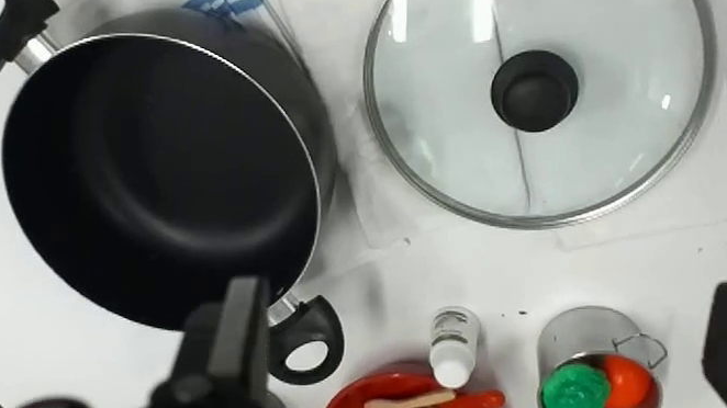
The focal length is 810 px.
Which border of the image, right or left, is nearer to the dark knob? Right.
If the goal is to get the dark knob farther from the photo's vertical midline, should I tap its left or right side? Left.
